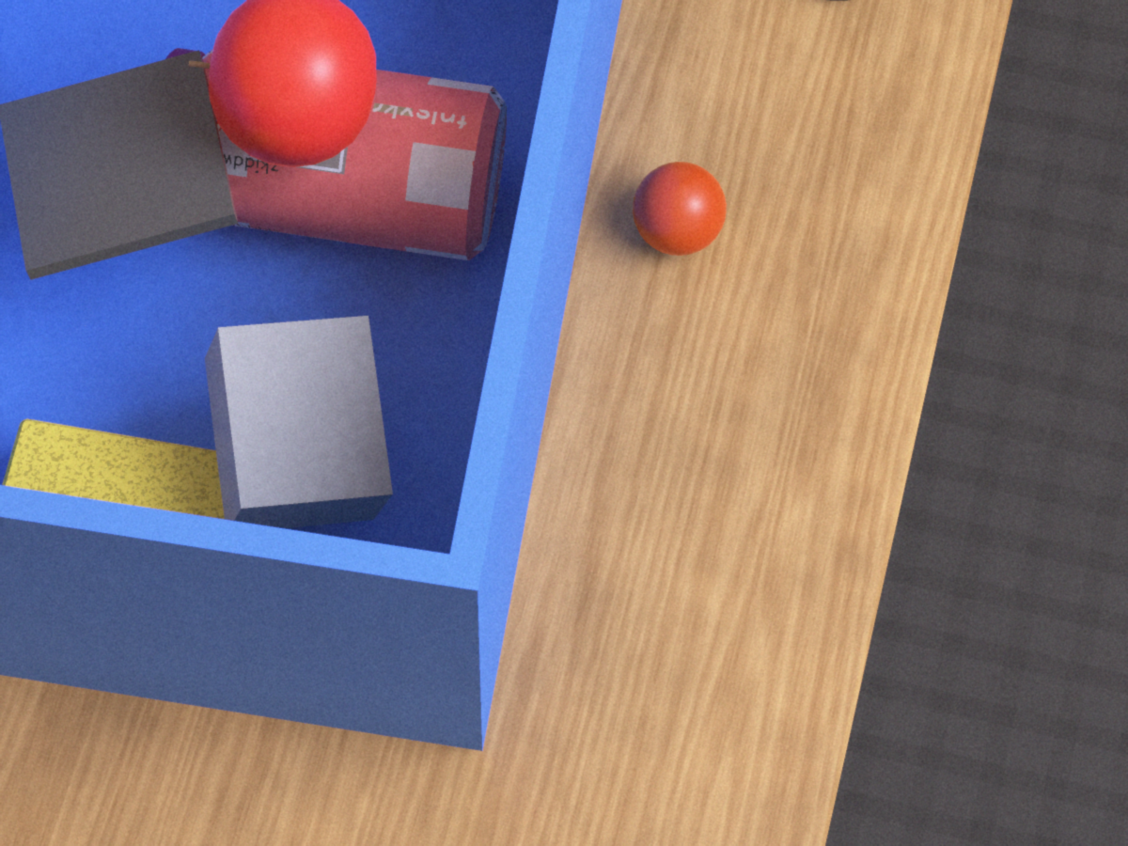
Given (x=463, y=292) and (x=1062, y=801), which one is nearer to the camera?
(x=463, y=292)

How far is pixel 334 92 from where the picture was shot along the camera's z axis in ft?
4.50

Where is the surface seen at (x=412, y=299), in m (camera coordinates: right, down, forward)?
(-0.069, -0.056, 1.485)

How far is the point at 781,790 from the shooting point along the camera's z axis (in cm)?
138.4

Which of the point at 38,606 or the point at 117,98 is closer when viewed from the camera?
the point at 38,606

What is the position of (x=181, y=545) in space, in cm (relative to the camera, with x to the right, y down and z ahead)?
(-14.6, 4.7, 124.6)

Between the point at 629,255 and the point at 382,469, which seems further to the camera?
the point at 629,255

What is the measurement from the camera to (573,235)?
4.837 feet

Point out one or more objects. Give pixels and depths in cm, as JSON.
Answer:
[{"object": "block", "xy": [298, 423], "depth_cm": 136.1}, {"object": "tile", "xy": [116, 165], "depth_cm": 141.7}]

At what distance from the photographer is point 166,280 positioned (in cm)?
148.8

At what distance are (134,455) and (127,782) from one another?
141mm

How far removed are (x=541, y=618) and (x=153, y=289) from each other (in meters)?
0.24

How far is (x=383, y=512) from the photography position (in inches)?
56.57

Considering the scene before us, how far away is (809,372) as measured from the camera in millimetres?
1474

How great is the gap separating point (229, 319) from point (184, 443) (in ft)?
0.21

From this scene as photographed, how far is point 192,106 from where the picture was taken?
1.43 meters

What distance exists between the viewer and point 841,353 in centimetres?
147.9

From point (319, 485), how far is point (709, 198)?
239 millimetres
